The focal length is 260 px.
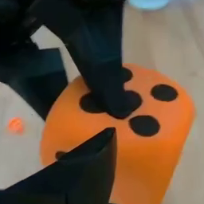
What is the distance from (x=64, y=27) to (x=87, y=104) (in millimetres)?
46

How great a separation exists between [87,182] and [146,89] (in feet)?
0.31

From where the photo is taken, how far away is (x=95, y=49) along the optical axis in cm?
15.0

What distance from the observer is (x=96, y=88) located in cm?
15.1

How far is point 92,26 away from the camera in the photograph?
0.15 m

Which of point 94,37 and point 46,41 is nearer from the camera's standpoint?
point 94,37

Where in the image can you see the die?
(119, 139)

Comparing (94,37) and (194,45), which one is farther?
(194,45)

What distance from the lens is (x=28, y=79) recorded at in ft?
0.61

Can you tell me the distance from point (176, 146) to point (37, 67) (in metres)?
0.11

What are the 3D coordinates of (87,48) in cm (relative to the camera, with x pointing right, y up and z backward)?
(-0.8, 3.0, -14.9)

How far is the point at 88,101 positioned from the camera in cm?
15.9

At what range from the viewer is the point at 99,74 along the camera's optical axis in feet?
0.49

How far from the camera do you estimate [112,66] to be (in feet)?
0.50

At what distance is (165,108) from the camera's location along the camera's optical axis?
0.15 metres

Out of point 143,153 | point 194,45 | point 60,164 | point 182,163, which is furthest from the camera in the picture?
point 194,45

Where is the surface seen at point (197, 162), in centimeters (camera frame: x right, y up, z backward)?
(13.0, -8.3, -33.5)

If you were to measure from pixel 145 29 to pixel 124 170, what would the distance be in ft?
1.36
